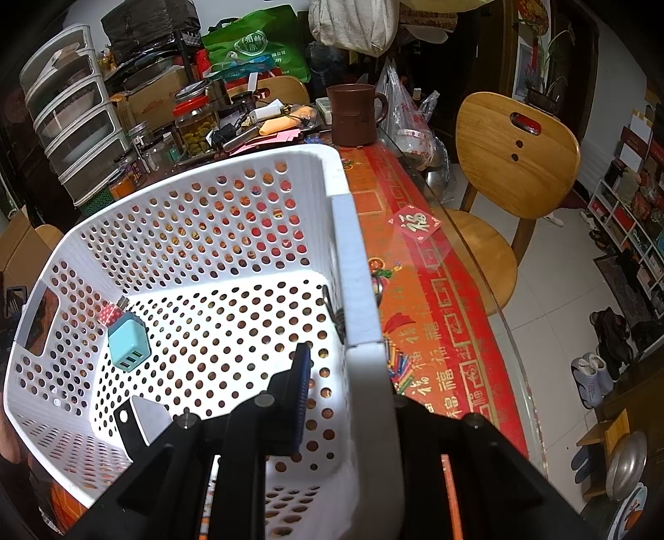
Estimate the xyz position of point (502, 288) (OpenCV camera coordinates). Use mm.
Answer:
(531, 9, 647)

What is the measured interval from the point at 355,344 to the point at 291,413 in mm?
35

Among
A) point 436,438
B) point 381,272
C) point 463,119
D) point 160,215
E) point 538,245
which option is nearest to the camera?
point 436,438

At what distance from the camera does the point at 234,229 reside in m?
0.206

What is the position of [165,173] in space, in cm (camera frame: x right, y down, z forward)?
(-38.0, -26.1, 46.3)

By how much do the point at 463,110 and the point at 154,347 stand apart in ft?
3.059

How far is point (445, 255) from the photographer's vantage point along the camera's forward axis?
255 mm

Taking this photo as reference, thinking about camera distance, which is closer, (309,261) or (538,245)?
(309,261)

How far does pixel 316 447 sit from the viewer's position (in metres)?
0.154

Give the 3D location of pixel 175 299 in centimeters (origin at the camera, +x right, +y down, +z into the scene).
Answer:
(-16.8, 1.5, 24.4)

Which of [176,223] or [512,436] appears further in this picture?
[176,223]

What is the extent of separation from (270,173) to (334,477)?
0.713 ft

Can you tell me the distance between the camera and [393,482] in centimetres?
4.8

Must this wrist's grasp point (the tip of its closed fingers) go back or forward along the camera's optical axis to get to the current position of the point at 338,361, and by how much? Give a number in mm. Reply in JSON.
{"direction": "forward", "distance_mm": 61}

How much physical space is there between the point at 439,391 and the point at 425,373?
0.76 inches

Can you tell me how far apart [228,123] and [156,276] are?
413 mm

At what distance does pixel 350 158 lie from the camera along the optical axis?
408 millimetres

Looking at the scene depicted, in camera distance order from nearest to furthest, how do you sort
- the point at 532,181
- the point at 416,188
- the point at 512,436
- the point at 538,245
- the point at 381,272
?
1. the point at 512,436
2. the point at 381,272
3. the point at 416,188
4. the point at 532,181
5. the point at 538,245

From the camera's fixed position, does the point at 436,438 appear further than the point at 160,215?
No

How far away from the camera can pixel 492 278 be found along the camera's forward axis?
67.2 centimetres

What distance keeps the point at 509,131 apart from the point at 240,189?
812 millimetres

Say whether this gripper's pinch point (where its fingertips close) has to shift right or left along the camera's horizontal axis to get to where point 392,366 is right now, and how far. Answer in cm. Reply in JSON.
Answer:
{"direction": "right", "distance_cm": 5.0}

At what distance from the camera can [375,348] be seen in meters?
0.070

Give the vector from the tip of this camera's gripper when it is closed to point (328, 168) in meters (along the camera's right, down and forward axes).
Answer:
(-0.001, -0.102, 0.002)

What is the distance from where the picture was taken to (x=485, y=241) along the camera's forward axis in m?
0.756

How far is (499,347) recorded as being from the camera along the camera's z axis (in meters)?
0.189

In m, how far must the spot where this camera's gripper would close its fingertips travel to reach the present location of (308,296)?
0.107
